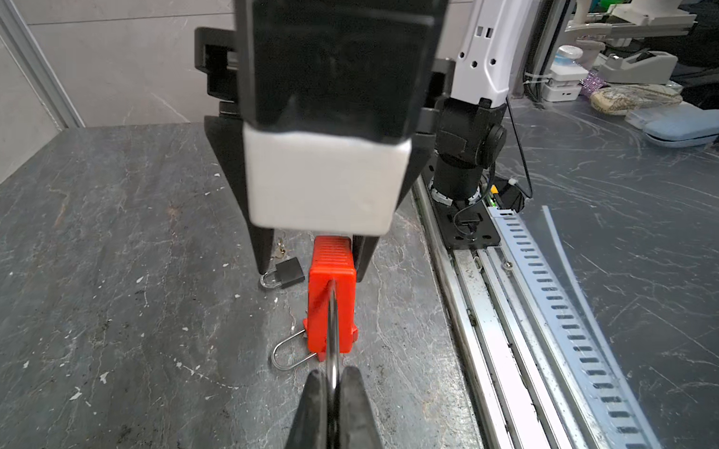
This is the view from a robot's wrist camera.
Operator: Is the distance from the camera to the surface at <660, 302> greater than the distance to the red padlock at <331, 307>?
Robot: yes
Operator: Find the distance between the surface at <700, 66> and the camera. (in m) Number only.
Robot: 1.051
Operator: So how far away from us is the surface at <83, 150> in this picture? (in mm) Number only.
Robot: 577
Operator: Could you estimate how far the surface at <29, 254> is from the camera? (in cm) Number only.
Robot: 40.4
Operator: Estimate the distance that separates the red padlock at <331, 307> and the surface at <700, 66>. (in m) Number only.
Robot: 1.491
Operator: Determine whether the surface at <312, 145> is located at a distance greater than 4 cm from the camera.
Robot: yes
